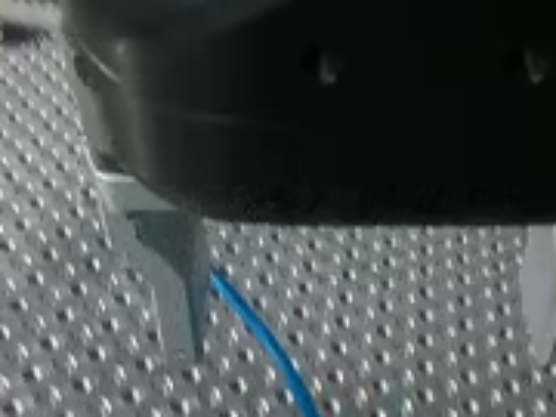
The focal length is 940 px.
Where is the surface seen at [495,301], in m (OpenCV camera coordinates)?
(0.110, 0.047, 0.471)

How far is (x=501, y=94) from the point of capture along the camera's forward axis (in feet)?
0.28

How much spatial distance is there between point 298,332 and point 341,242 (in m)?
0.08

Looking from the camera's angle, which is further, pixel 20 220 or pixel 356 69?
pixel 20 220

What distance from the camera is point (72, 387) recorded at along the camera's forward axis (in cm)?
36.5

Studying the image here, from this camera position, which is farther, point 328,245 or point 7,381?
point 328,245

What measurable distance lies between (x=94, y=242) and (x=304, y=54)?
380mm

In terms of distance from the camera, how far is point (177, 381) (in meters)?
0.38

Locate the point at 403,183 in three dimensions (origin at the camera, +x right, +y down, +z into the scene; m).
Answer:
(0.012, -0.002, 0.092)

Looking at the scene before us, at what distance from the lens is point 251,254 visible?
465 mm

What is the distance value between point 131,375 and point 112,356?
0.01 meters

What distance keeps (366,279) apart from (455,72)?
0.39m

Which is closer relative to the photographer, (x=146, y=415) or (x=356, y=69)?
(x=356, y=69)

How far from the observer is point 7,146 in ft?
1.68

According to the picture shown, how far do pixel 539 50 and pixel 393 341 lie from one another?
1.161 feet

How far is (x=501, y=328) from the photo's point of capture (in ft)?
1.48

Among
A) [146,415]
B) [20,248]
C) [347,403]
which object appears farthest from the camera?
[20,248]

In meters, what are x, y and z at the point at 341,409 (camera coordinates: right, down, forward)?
(0.026, 0.083, 0.382)

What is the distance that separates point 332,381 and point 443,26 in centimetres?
32.8

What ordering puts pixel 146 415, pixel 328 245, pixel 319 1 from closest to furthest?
pixel 319 1 → pixel 146 415 → pixel 328 245

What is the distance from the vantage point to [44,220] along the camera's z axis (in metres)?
0.46

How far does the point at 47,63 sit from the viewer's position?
605 millimetres

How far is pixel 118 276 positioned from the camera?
43.1 cm
